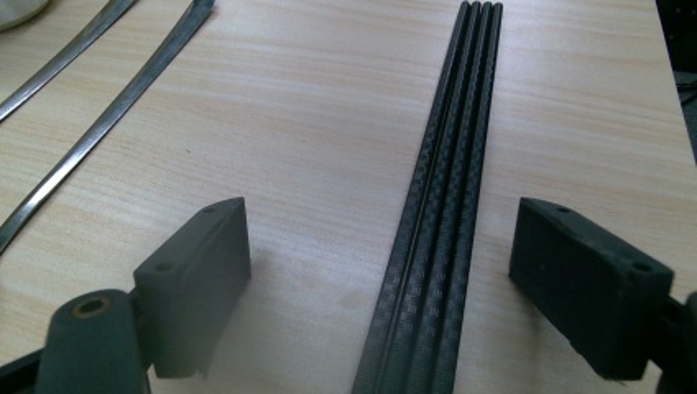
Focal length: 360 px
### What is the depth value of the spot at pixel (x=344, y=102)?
0.138 metres

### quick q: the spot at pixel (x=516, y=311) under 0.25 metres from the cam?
yes

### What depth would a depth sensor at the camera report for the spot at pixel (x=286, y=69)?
0.147 metres

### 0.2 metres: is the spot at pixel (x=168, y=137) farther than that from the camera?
no

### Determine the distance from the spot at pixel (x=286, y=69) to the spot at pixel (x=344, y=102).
0.030 metres

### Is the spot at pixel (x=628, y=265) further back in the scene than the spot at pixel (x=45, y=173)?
no

